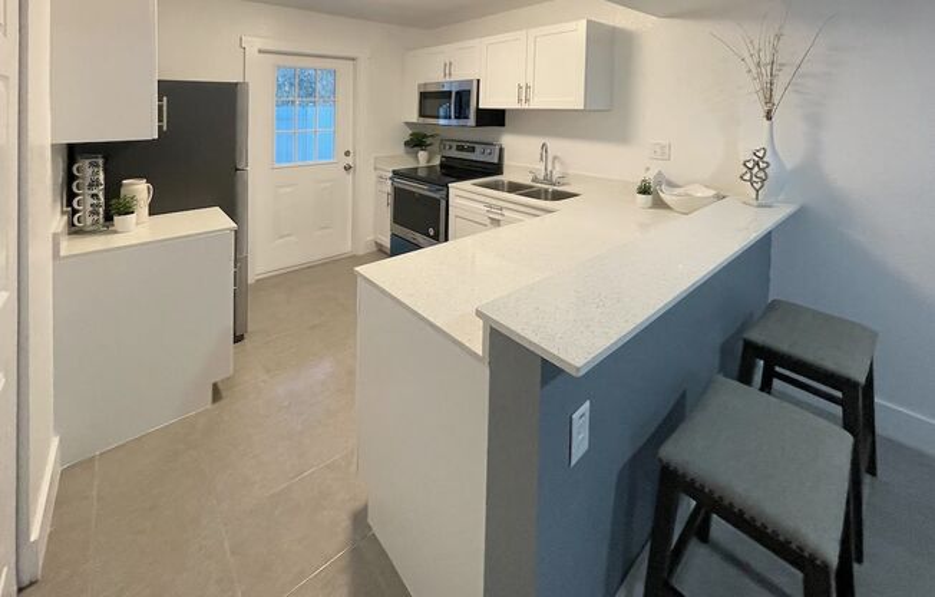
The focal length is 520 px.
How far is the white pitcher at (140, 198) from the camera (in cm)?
249.8
